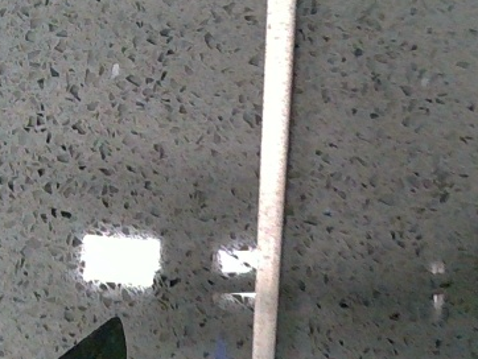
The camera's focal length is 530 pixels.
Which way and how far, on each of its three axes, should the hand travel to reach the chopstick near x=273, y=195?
1.2 centimeters left / 0.8 centimeters up / 4.0 centimeters forward
